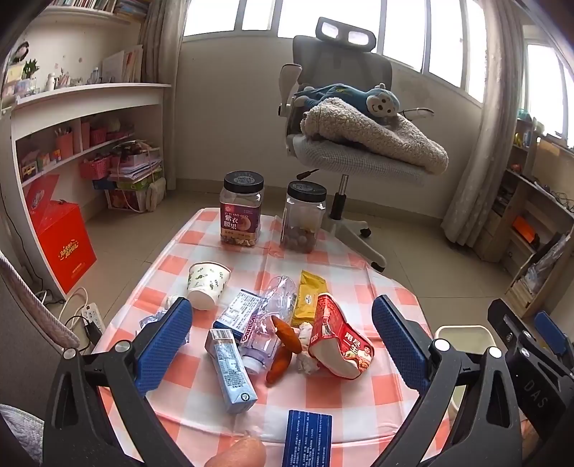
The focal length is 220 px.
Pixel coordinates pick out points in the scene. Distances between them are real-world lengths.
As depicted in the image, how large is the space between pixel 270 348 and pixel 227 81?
1.39 m

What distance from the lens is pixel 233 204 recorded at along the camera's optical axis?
492 mm

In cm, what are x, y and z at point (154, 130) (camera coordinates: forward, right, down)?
(111.9, -81.6, -68.1)

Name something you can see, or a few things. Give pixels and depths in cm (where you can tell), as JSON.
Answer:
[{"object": "dark blue box", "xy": [309, 438]}, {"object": "yellow packet", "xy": [309, 297], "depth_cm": 42.9}, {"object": "blue carton", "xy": [229, 369], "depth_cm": 24.0}, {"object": "paper cup", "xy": [208, 284], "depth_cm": 36.9}, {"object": "office chair", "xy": [344, 143], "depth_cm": 59.6}, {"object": "checked tablecloth", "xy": [323, 391], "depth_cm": 27.4}]

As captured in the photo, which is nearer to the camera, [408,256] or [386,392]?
[386,392]

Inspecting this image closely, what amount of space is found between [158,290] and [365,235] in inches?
43.05

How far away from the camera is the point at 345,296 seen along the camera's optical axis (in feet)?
1.49

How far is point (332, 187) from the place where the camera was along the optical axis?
4.641ft

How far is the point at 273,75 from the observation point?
3.440ft

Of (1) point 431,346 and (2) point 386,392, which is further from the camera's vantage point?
(2) point 386,392

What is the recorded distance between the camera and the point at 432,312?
0.76 metres

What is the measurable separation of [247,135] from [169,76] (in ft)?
2.13

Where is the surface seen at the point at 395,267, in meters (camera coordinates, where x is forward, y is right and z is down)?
(1.001, 0.564, 0.146)

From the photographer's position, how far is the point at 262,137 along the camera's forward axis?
1264 millimetres

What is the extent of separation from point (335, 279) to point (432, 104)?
141.3 cm

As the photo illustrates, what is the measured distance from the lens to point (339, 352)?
0.26 meters

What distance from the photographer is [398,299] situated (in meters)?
0.46

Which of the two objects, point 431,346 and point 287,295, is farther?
point 287,295
